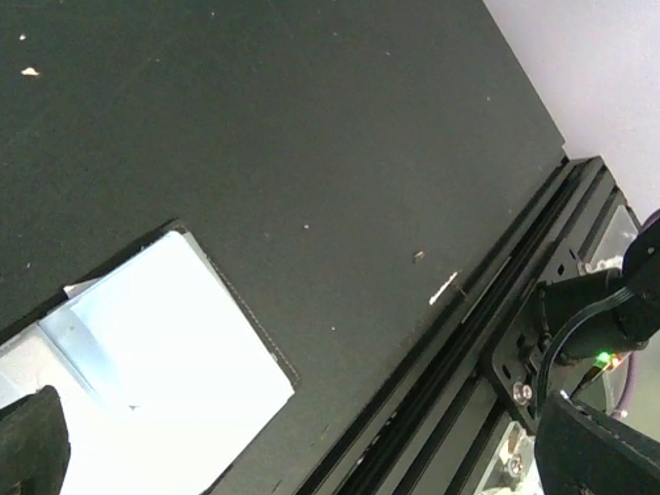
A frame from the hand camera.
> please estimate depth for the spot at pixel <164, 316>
21.8 cm.
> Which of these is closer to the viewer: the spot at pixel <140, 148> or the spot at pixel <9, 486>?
The spot at pixel <9, 486>.
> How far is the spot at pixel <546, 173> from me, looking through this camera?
54.1 cm.
